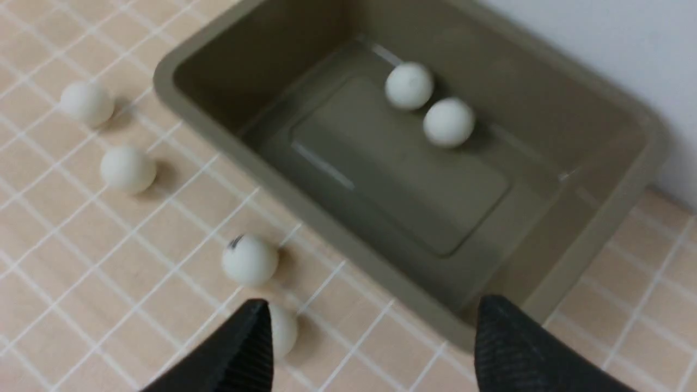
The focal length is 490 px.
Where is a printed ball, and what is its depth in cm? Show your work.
Pixel: (85, 98)
Opposite edges: (78, 120), (96, 84)
Size in the image = sqrt((96 - 78)^2 + (120 - 84)^2) = 40 px
True size ≈ 3.5 cm
Distance = focal length * true size / size in the image = 490 * 3.5 / 40 = 42.9 cm
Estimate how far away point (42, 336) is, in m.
0.368
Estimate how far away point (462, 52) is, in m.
0.402
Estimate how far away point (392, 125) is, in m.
0.444
